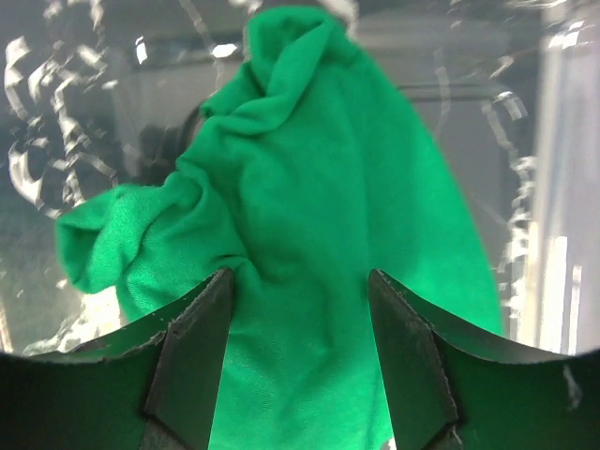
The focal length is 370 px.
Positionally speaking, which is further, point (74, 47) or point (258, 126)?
point (74, 47)

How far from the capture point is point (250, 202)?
0.486 feet

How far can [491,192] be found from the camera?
0.214 meters

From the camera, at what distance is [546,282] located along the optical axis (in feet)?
0.738

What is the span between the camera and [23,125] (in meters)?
0.183

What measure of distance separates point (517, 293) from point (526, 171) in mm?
75

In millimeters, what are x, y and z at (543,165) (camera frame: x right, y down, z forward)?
(141, -37, 213)

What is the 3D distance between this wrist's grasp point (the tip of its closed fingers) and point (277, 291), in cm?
1.1

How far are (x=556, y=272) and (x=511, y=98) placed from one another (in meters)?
0.108

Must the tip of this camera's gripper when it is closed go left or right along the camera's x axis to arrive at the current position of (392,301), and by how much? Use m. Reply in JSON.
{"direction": "right", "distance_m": 0.029}

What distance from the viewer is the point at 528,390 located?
0.049 metres

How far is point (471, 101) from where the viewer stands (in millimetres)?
203

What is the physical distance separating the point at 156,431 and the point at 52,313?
168 mm

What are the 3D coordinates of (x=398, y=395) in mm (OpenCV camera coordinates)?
(27, 47, 104)

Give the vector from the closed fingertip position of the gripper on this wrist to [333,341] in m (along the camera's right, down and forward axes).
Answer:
(0.014, 0.028, 0.005)

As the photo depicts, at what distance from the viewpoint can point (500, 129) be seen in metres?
0.207

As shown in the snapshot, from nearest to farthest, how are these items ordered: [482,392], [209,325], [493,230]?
[482,392] < [209,325] < [493,230]

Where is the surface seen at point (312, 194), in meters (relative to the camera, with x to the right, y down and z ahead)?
(0.004, -0.014, 0.153)

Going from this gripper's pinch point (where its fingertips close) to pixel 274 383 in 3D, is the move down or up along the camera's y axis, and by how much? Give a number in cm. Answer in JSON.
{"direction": "down", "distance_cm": 4.4}

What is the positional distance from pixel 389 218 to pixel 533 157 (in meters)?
0.109

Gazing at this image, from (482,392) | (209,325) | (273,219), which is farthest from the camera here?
(273,219)

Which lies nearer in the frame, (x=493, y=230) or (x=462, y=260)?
(x=462, y=260)

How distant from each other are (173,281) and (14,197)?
0.378 feet

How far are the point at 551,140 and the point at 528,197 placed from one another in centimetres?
3.5

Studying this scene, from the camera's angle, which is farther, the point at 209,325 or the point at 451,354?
the point at 209,325

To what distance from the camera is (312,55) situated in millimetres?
151

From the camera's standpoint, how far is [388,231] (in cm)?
17.1
